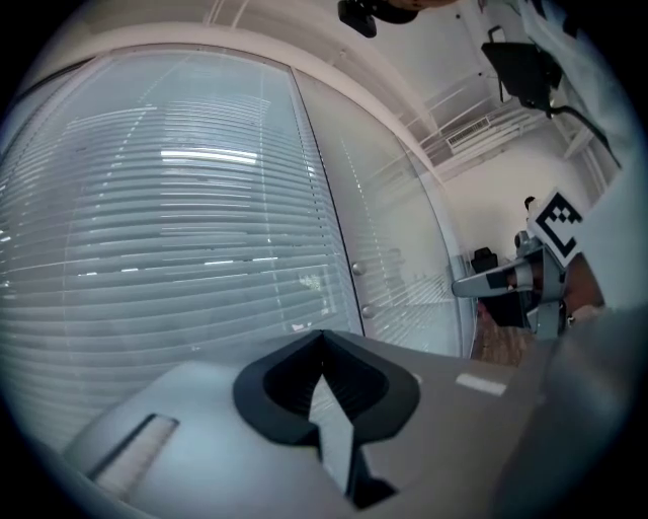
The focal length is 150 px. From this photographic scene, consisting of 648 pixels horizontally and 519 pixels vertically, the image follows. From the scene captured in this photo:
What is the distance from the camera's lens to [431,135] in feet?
5.54

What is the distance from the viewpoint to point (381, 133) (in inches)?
28.67

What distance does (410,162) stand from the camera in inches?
35.11
